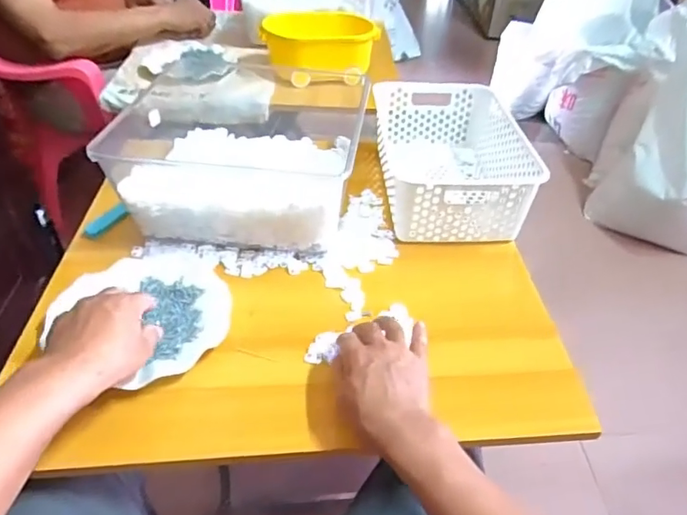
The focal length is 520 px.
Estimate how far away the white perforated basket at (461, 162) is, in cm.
79.9
